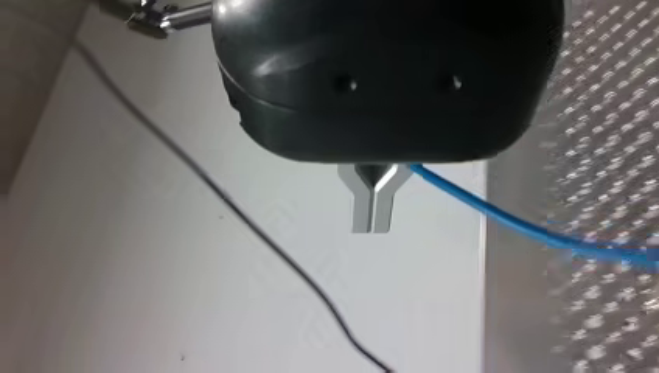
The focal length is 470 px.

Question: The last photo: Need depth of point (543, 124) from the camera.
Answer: Around 39.0 cm.

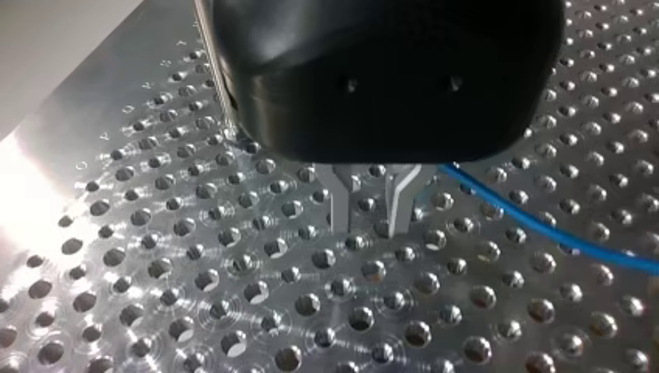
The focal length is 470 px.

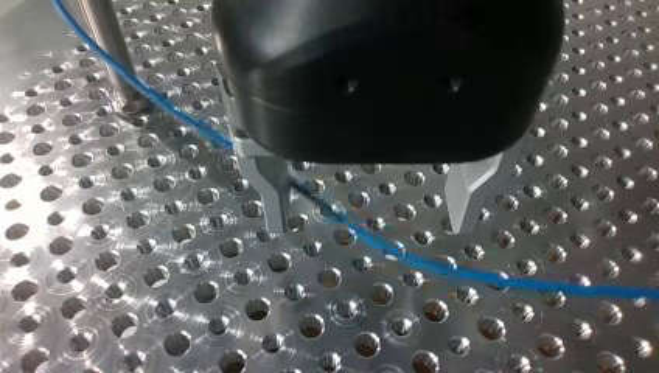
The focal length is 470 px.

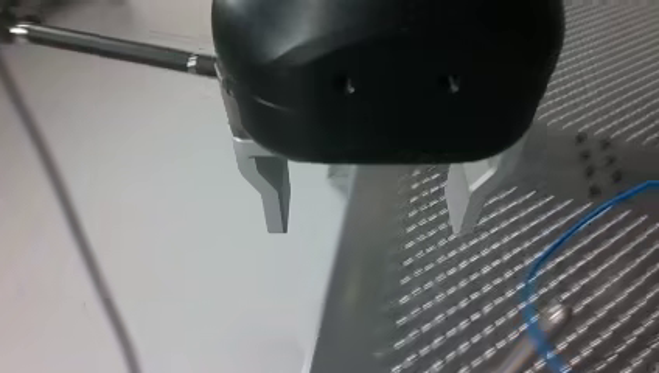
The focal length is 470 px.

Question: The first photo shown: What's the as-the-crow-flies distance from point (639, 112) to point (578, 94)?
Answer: About 4.7 cm, straight-line.

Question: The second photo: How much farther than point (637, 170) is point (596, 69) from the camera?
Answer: My estimate is 4.3 cm.

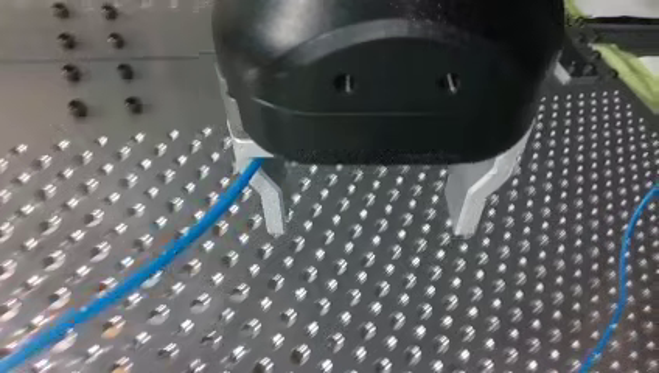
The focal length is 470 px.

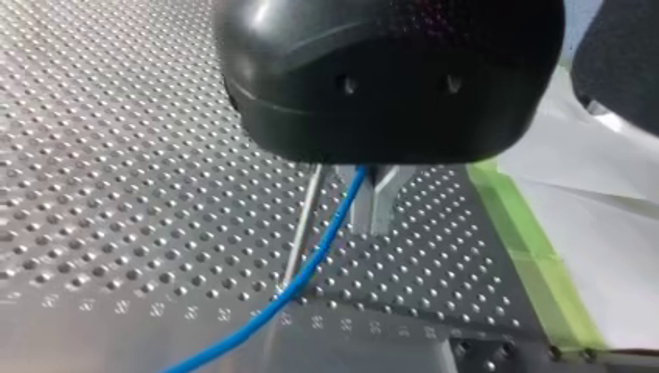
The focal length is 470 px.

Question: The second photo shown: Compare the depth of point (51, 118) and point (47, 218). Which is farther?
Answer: My answer is point (51, 118).

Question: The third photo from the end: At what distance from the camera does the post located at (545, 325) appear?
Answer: It's 22.1 cm away.

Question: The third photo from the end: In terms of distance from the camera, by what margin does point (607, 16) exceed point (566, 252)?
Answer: Estimated 36.8 cm.

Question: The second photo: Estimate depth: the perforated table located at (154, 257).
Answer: Looks like 18.9 cm.

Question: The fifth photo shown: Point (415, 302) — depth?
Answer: 27.8 cm, roughly.

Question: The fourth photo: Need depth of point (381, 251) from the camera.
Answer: I'd say 42.8 cm.

